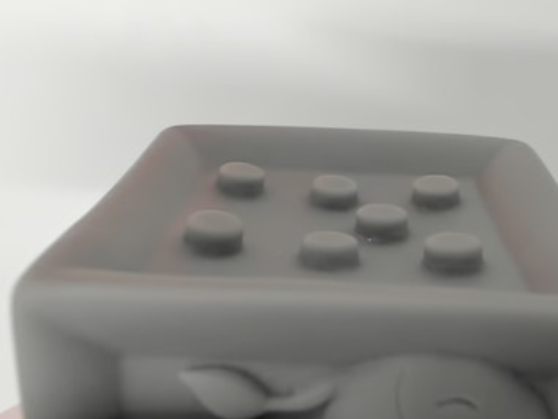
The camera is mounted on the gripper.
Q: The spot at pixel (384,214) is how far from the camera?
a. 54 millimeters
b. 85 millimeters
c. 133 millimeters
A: b. 85 millimeters
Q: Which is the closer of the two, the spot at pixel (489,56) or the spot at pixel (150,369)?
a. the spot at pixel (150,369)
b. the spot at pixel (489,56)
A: a. the spot at pixel (150,369)
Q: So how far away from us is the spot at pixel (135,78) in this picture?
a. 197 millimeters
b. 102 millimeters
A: a. 197 millimeters
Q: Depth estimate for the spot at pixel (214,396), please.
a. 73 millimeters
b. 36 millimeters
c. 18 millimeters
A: a. 73 millimeters
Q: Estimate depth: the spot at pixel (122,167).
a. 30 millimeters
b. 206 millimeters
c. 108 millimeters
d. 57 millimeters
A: b. 206 millimeters
